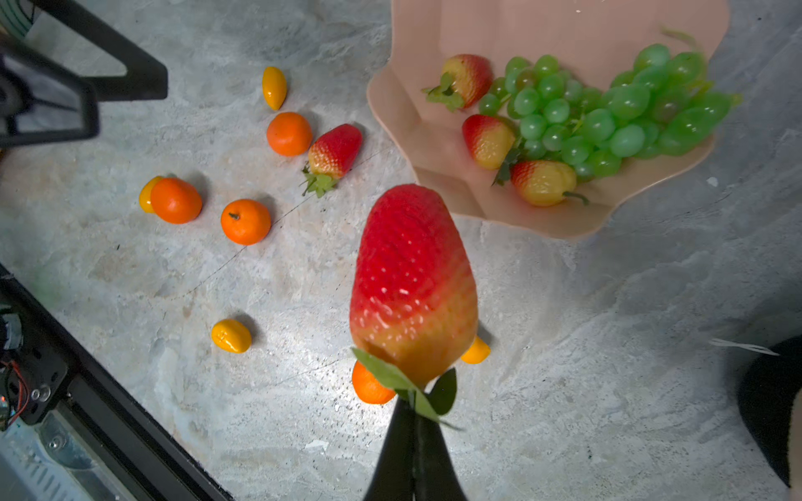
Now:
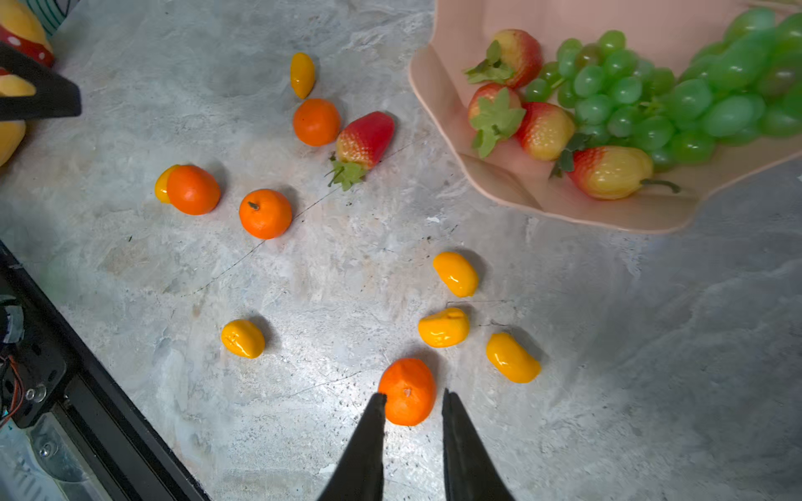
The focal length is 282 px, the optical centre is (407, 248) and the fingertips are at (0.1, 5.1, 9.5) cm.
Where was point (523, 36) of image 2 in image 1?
[472, 61]
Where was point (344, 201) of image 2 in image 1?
[318, 207]
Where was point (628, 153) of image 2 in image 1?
[553, 168]
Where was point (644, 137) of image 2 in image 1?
[569, 154]
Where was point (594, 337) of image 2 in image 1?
[536, 322]
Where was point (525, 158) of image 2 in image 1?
[474, 167]
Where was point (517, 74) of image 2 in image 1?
[467, 98]
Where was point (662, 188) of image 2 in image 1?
[578, 200]
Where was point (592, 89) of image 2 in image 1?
[529, 110]
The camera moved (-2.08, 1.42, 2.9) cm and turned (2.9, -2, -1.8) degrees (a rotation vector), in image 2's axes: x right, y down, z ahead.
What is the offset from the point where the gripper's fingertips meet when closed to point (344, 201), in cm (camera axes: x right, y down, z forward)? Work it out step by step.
In image 1: (318, 207)
Lens distortion: small
With the camera's turn undone = (318, 207) rotated by (-2.9, 2, 1.8) degrees = (330, 219)
Disparity in y = 219 - 201 = 18 px
Pixels from centre = 219 - 248 = -29 px
Depth = (focal length * move down - pixels from centre * move ahead) / disparity = (282 * 1.42 - (-29) * 2.9) / 18 = (400.44 - (-84.1)) / 18 = 484.54 / 18 = 26.9 cm
Right of the camera ~ -6.0 cm
Down from the camera ~ -4.2 cm
From the fingertips = (right, down, depth) - fingertips = (-6.0, -4.2, 26.9) - (0.1, 5.1, 9.5) = (-6.1, -9.3, 17.4) cm
Is that point where the fingertips would close? no
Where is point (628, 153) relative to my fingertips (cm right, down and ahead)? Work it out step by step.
In image 1: (553, 168)
Lens distortion: small
With the camera's turn undone = (553, 168) rotated by (-2.9, 2, 1.8) degrees = (566, 187)
Disparity in x = 566 - 628 = -62 px
Pixels from centre = 566 - 407 = 159 px
Depth = (focal length * move right - pixels from centre * move ahead) / disparity = (282 * (-2.08) - 159 * 2.9) / (-62) = (-586.56 - 461.1) / (-62) = -1047.66 / (-62) = 16.9 cm
Right of the camera ~ 13.2 cm
Down from the camera ~ -5.3 cm
From the fingertips = (right, down, depth) - fingertips = (13.2, -5.3, 16.9) - (0.1, 5.1, 9.5) = (13.1, -10.4, 7.4) cm
Is that point where the fingertips would close? no
